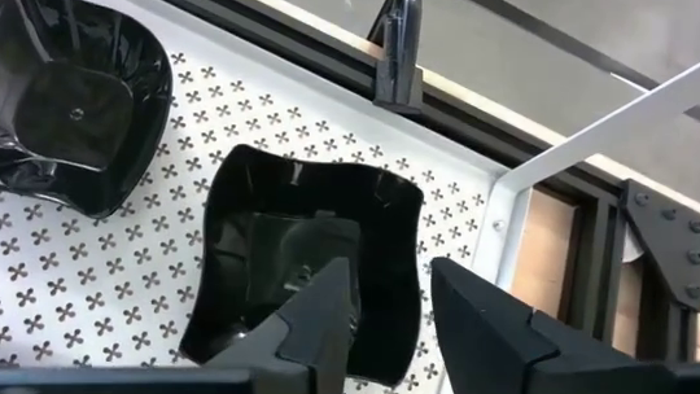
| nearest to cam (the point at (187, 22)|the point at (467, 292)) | the point at (467, 292) |
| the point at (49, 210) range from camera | 182 mm |
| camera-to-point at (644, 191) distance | 243 mm |
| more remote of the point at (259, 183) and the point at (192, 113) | the point at (192, 113) |
